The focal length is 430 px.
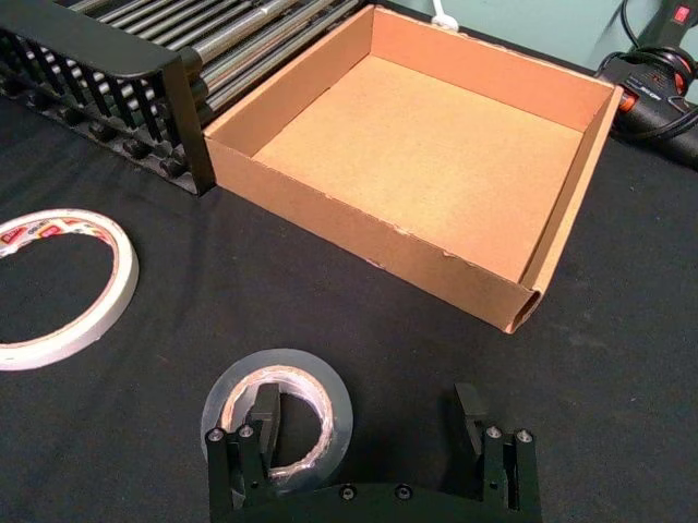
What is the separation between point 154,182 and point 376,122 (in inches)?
6.30

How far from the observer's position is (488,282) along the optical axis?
20.1cm

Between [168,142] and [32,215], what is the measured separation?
86 mm

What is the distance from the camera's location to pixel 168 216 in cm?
25.7

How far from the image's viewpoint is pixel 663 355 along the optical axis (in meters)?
0.218

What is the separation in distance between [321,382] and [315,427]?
2.0 centimetres

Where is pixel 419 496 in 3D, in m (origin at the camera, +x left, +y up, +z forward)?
(-0.018, -0.061, 0.114)

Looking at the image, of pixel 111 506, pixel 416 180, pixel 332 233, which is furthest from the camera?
pixel 416 180

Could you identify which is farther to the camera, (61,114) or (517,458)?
(61,114)

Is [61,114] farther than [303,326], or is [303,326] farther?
[61,114]

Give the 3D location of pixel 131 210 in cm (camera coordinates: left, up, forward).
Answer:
(13.3, 3.5, 25.9)

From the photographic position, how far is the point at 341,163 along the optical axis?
0.948ft

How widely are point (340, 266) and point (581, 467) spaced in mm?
149

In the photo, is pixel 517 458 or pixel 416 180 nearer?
pixel 517 458

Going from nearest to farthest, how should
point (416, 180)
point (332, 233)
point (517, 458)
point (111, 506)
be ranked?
point (517, 458) → point (111, 506) → point (332, 233) → point (416, 180)

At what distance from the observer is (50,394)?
193mm

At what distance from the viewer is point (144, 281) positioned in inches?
9.07

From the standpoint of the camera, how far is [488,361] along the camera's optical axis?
0.212 m

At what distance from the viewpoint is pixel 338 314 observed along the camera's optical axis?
22.4 cm

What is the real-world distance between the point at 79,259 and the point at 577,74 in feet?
1.135

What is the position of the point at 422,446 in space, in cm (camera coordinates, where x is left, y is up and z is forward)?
(-3.1, -7.8, 18.7)

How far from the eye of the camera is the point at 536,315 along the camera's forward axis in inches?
9.01

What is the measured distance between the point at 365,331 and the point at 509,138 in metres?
0.193
